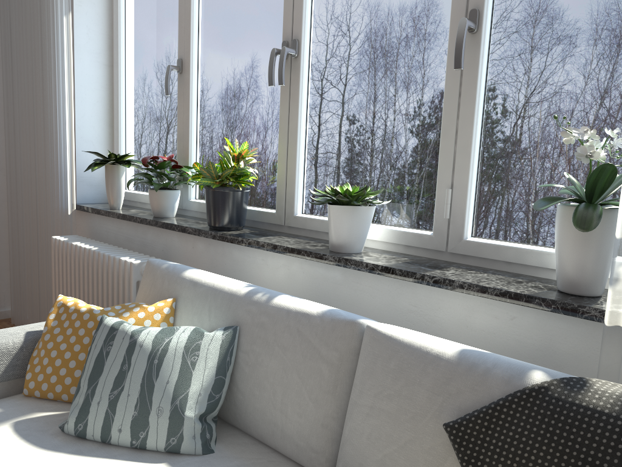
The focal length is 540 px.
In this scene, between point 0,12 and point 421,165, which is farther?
point 0,12

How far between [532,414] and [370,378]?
0.38 m

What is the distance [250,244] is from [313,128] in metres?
0.54

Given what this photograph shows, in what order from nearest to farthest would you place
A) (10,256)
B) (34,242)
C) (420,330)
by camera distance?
(420,330) → (34,242) → (10,256)

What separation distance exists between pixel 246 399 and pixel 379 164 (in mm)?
953

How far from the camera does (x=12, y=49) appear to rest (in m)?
3.42

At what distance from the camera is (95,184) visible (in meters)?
3.20

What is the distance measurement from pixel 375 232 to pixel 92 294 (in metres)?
1.47

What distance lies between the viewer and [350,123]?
80.0 inches

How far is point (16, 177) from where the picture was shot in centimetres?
354

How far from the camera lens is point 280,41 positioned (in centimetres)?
226

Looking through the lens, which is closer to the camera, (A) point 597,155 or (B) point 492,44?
(A) point 597,155

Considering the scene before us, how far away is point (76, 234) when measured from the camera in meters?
3.04

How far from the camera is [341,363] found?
1360 mm

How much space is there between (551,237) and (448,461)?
78 cm

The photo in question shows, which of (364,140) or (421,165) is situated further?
(364,140)

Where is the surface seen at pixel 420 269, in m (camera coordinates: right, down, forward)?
(0.33, 0.08, 1.60)

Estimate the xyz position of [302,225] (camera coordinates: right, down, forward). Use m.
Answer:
(-0.03, -0.07, 2.19)

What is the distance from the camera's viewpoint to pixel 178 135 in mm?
2747

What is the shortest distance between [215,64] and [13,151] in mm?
1796

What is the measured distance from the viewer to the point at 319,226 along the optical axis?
6.98 ft

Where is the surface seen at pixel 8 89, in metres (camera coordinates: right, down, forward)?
(-1.98, -1.01, 3.53)

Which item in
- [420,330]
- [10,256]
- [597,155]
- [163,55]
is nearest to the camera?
[597,155]
